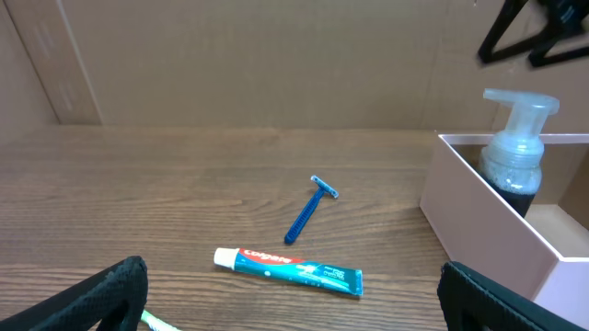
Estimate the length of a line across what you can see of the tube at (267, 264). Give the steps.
Real size ≈ 14.4 cm
Edge pixels: (214, 254), (361, 283)
Size in pixels = √((361 − 214)² + (283 − 254)²) = 150 px
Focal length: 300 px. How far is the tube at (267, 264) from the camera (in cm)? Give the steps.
Depth = focal length × real size ÷ size in pixels = 300 × 14.4 ÷ 150 = 28.8 cm
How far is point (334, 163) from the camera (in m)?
0.491
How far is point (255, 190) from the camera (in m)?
0.423
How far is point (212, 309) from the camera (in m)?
0.263
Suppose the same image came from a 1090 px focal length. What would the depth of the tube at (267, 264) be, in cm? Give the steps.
Depth = focal length × real size ÷ size in pixels = 1090 × 14.4 ÷ 150 = 104.6 cm
